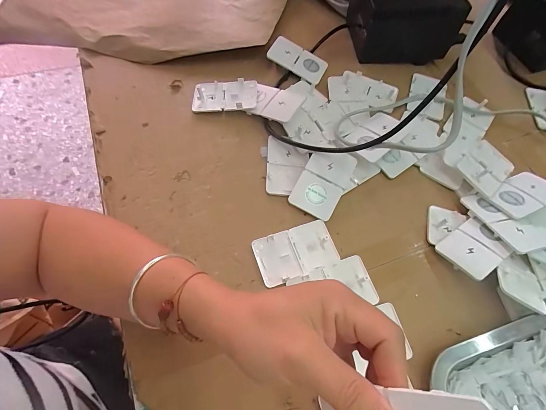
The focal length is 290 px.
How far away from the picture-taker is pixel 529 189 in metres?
0.359

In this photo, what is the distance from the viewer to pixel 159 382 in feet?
0.835

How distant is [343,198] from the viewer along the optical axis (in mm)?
350

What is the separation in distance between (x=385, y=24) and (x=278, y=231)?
0.347 metres

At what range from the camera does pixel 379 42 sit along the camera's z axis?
451mm

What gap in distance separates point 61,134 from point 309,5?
1.276 m

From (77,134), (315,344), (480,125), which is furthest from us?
(77,134)

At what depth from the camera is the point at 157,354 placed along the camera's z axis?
0.263 m

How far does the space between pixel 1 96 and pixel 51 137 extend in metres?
0.393

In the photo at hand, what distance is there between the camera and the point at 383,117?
402 mm

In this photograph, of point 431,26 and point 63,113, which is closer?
point 431,26

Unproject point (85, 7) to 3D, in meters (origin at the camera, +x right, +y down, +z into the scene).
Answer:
(-0.297, -0.311, 0.463)

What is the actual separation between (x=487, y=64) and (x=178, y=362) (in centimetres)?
63.5

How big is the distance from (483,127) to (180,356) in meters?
0.498

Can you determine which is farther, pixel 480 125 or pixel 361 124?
pixel 480 125

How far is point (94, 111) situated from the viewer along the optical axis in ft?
1.242

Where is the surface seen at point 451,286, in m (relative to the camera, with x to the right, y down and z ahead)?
(0.194, 0.088, 0.321)

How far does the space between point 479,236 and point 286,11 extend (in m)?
0.455

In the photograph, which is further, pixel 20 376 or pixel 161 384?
pixel 161 384

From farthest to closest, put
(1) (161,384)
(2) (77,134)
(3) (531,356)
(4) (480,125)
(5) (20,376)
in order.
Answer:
1. (2) (77,134)
2. (4) (480,125)
3. (3) (531,356)
4. (1) (161,384)
5. (5) (20,376)

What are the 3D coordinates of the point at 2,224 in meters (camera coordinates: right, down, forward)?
(-0.213, 0.015, 0.231)

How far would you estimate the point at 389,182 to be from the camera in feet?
1.222

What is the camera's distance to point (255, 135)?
0.386 metres
